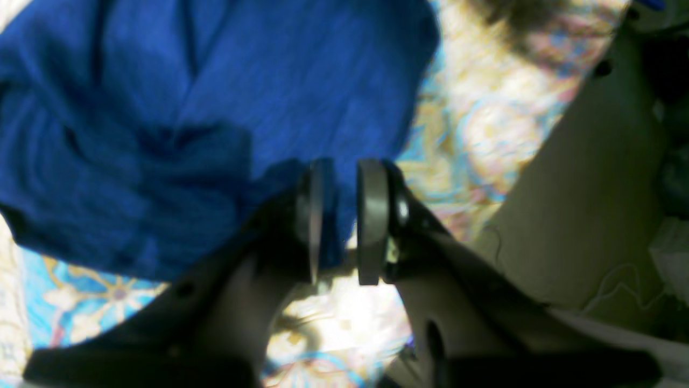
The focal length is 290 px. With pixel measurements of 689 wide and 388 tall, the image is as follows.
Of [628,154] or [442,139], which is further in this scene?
[628,154]

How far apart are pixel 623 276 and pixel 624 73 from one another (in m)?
0.952

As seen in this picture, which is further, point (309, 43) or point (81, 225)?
point (309, 43)

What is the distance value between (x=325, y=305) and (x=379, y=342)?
0.044 metres

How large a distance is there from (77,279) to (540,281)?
146.5 cm

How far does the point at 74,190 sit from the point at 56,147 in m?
0.024

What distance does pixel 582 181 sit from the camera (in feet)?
4.215

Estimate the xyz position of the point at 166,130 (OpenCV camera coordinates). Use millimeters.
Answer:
(-103, -37, 163)

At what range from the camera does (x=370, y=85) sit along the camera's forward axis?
182 millimetres

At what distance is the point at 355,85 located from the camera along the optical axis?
18.1cm

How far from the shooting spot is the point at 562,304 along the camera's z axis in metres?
1.255

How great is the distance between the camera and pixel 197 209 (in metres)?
0.164

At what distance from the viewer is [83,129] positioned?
5.93 inches

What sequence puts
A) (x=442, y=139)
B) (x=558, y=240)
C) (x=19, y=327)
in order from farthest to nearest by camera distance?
(x=558, y=240)
(x=442, y=139)
(x=19, y=327)

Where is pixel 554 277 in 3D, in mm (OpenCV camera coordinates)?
(876, 341, 1243)

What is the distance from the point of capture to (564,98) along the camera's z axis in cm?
25.7

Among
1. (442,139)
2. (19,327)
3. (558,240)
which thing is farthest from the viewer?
(558,240)

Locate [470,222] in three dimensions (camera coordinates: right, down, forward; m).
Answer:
(0.090, 0.019, 0.217)

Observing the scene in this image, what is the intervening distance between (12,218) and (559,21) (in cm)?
40.8

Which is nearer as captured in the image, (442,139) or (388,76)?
(388,76)

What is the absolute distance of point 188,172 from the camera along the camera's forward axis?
16.3 centimetres

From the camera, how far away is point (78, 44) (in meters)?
0.148

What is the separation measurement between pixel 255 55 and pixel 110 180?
0.105m
